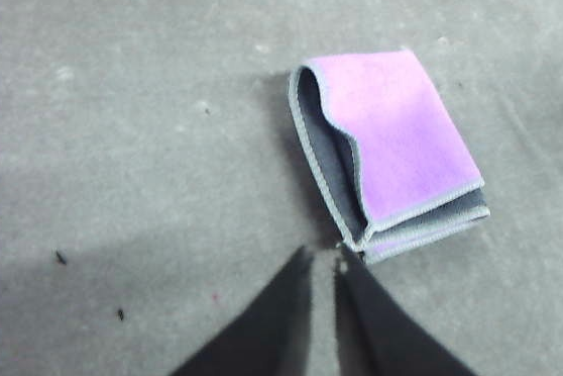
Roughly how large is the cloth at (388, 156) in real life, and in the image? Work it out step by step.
Real span ~ 13.2 cm
Edge pixels: (345, 55), (426, 242)
Apparent span = sqrt((426 - 345)**2 + (242 - 55)**2) = 204 px
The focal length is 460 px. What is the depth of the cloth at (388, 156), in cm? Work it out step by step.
Depth = focal length * real span / apparent span = 460 * 13.2 / 204 = 29.8 cm
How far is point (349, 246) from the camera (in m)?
0.271
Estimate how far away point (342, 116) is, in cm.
28.8
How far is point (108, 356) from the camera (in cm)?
20.6
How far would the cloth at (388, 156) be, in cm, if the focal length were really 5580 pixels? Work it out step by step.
Depth = focal length * real span / apparent span = 5580 * 13.2 / 204 = 361.1 cm
